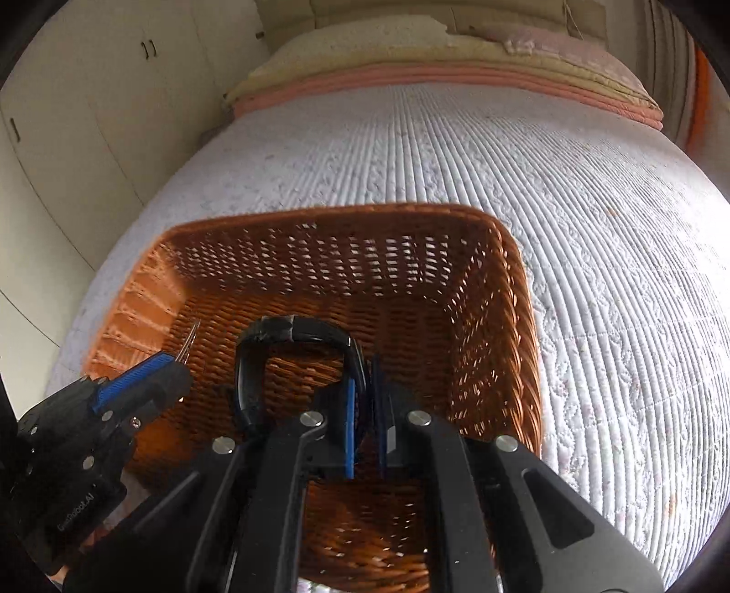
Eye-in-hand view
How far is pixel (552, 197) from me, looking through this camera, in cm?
25.3
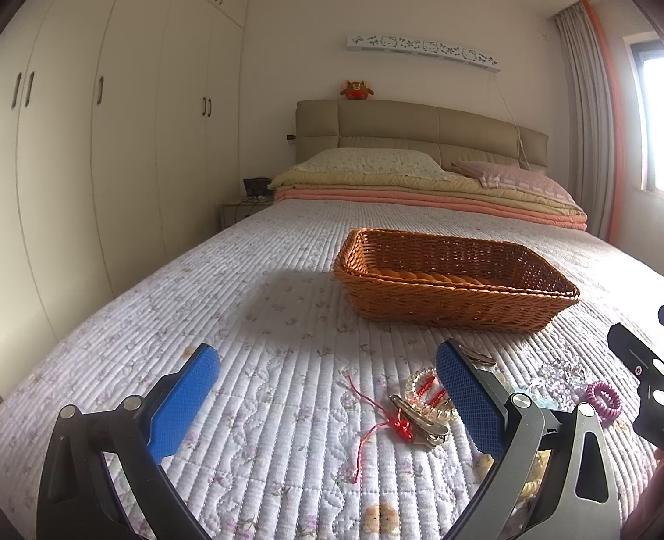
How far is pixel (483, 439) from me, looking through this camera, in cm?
6.2
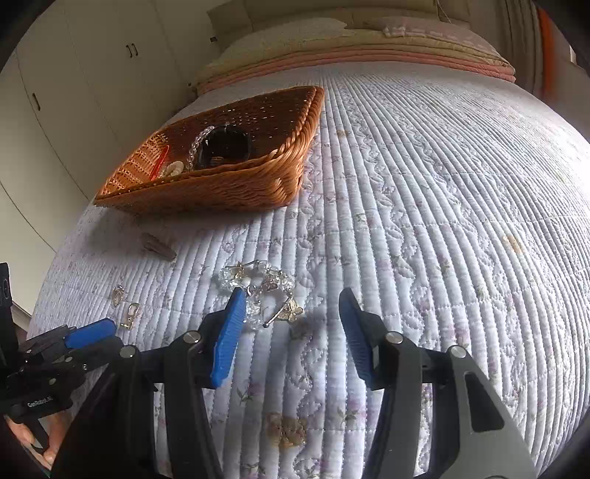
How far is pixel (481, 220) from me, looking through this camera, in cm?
13.9
